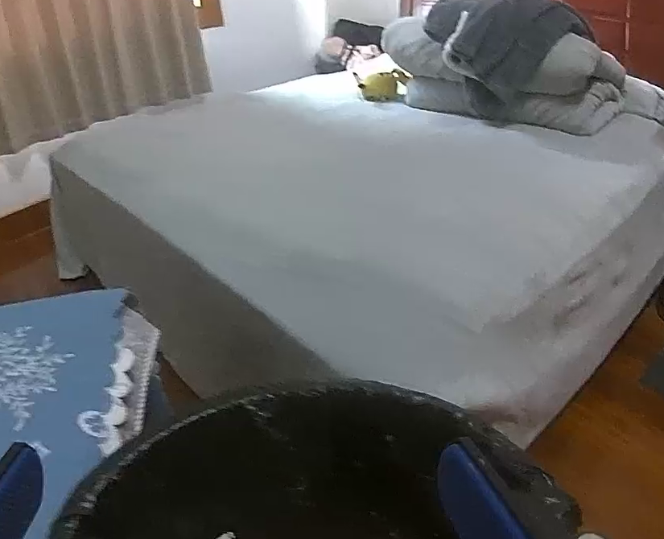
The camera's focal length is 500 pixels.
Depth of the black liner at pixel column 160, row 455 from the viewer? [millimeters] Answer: about 339mm
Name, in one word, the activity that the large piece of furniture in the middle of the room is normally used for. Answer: Sleeping
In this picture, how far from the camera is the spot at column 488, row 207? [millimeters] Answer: about 822mm
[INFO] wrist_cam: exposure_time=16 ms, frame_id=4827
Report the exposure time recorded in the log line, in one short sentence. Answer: The exposure time recorded is 16 ms.
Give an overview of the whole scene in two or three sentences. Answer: A bedroom with a wooden floor holds a large bed covered in a pale sheet, with folded grey bedding and a small yellow plush toy towards the far end. A beige curtain hangs at the upper left, and a blue cloth with a white scalloped trim is at the lower left. In the foreground is a round black container, with dark blue gripper fingers at the bottom of the view.
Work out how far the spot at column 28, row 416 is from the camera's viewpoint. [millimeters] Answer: about 383mm
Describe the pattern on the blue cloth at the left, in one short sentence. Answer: The blue cloth has a white, branching snowflake-like design on it.
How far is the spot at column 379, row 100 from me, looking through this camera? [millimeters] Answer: about 1732mm
